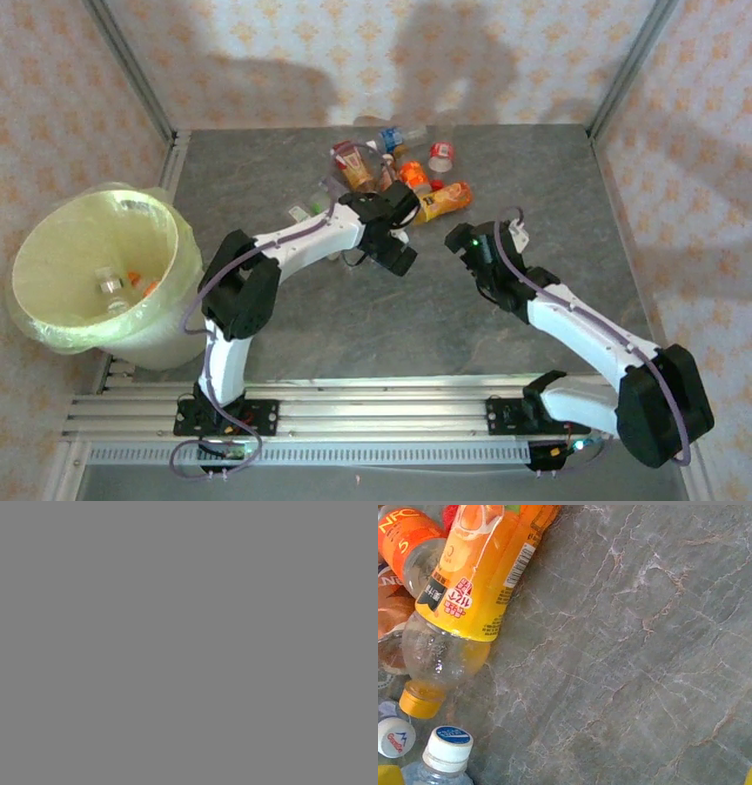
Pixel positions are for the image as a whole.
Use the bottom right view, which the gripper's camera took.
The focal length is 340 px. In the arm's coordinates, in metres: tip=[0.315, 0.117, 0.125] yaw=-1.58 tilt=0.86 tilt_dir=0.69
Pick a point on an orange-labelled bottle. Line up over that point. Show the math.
Orange-labelled bottle: pixel (489, 547)
Where the gripper would land: (696, 747)
Error right in the picture ≈ -0.109 m
Error up in the picture ≈ 0.125 m
Picture right, in the arm's axes = (cos(yaw), sin(yaw)) = (cos(-1.58), sin(-1.58)) = (-0.009, -1.000)
Picture up, in the arm's axes = (-sin(yaw), cos(yaw)) = (1.000, -0.009)
Move = error right × picture right + error up × picture up = -0.109 × (-0.009, -1.000) + 0.125 × (1.000, -0.009) = (0.126, 0.108) m
Target = tip + move = (0.315, 0.117) + (0.126, 0.108) = (0.441, 0.225) m
Distance to move = √(0.126² + 0.108²) = 0.166 m
Lined up before moving (within 0.02 m)? 0.166 ≥ 0.02, so no
